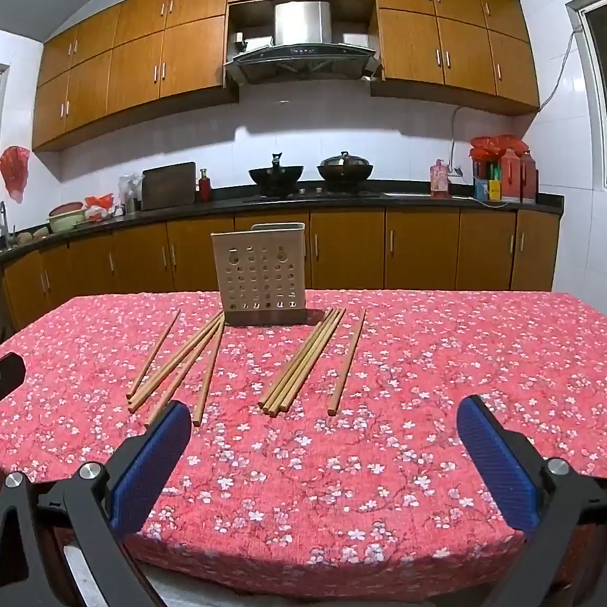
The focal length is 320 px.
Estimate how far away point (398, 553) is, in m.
0.152
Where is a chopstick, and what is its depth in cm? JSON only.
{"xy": [349, 355], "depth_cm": 38.2}
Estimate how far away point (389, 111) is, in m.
1.817
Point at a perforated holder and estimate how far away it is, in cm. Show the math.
Position in the image: (260, 263)
Edge pixels: (217, 275), (304, 273)
Size in pixels = sqrt((304 - 217)^2 + (275 - 273)^2) = 87 px
Actual size: about 12.7 cm
Depth = focal length * actual size / size in pixels = 320 * 12.7 / 87 = 46.7 cm
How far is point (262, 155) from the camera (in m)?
1.898
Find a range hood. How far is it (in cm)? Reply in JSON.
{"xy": [303, 52], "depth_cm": 131.1}
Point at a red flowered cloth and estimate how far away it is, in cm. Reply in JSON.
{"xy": [370, 499], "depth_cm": 19.6}
